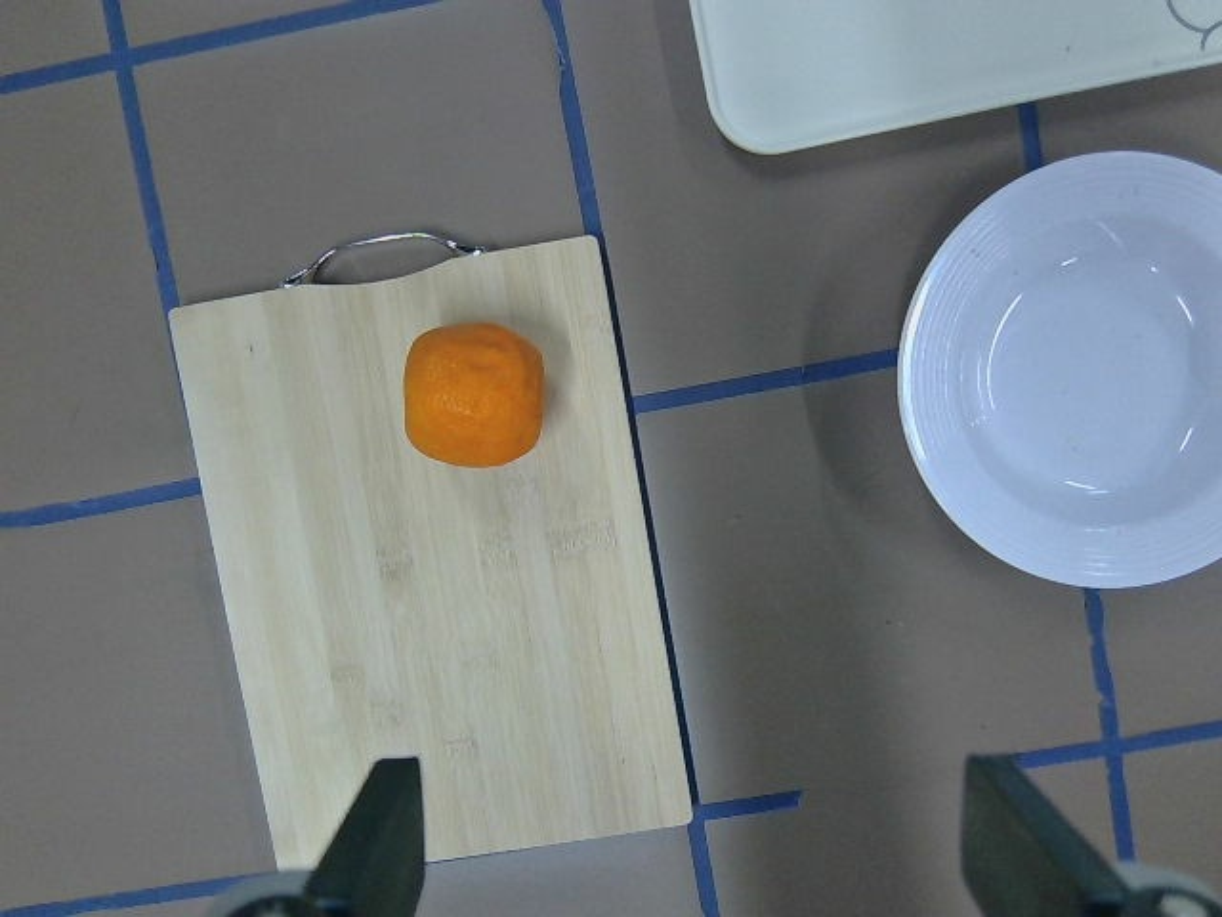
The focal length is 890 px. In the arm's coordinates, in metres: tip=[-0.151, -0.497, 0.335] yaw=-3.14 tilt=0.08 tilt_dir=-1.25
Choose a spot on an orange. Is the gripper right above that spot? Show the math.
Orange: at (474, 396)
Going straight down, the gripper lands at: (660, 543)
Gap right in the picture ~ -0.086 m
Gap up in the picture ~ 0.081 m
Picture right, in the arm's axes = (cos(yaw), sin(yaw)) = (cos(-3.14), sin(-3.14)) = (-1.000, -0.002)
Picture up, in the arm's axes = (-sin(yaw), cos(yaw)) = (0.002, -1.000)
Move = gap right * picture right + gap up * picture up = -0.086 * (-1.000, -0.002) + 0.081 * (0.002, -1.000) = (0.086, -0.081) m
New position = tip + move = (-0.151, -0.497) + (0.086, -0.081) = (-0.065, -0.578) m
Distance to move = sqrt(0.086**2 + (-0.081)**2) = 0.118 m
Lined up (within 0.02 m)? 0.118 >= 0.02, so no
